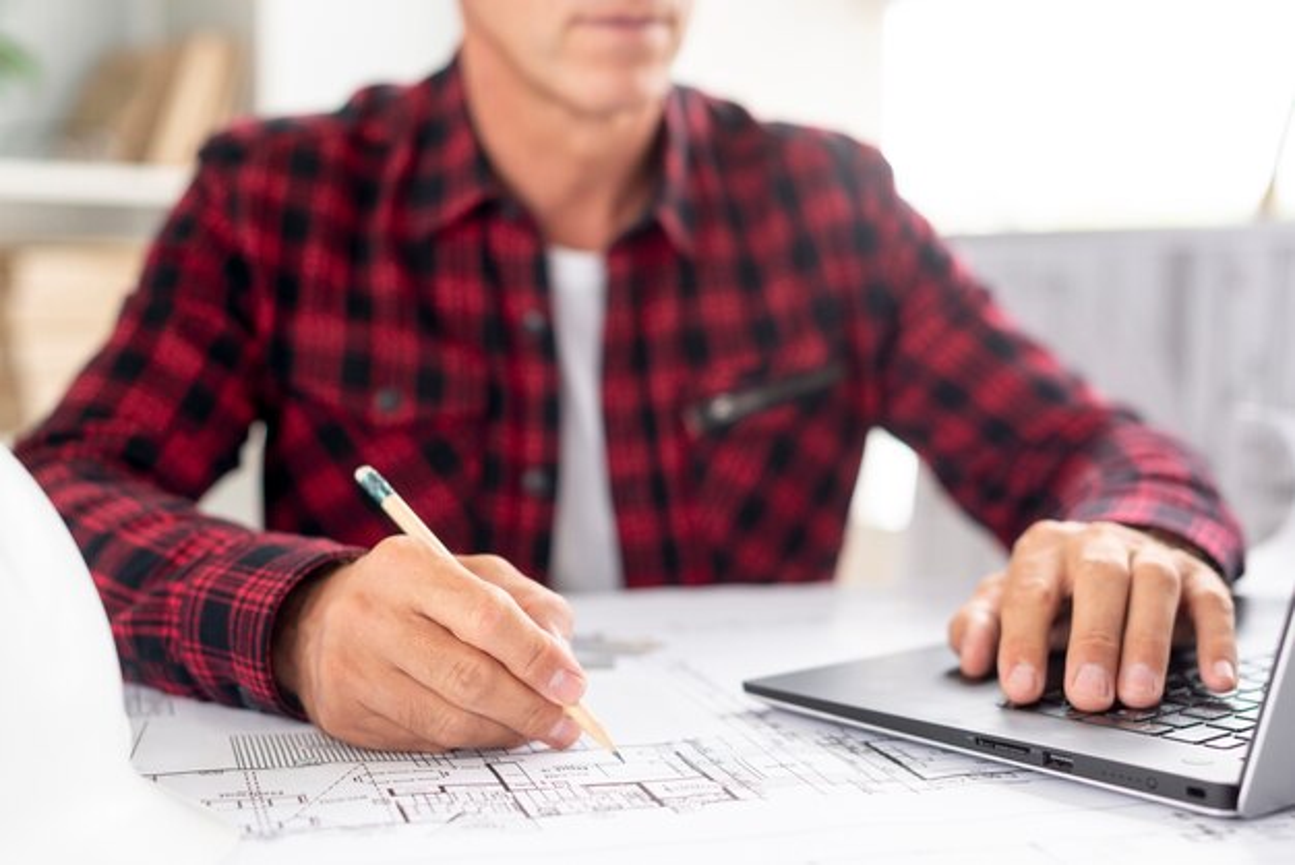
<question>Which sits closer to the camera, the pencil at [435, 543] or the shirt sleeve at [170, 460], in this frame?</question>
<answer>pencil</answer>
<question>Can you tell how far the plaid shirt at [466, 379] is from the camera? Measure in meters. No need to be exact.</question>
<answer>1.50</answer>
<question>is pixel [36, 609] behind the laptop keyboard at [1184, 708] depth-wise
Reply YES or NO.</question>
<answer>NO</answer>
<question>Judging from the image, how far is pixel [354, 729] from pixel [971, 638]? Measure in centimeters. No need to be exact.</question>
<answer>28</answer>
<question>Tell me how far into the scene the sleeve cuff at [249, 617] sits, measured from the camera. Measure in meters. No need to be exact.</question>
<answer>1.08</answer>
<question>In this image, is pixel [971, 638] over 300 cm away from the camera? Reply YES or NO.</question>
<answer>NO</answer>
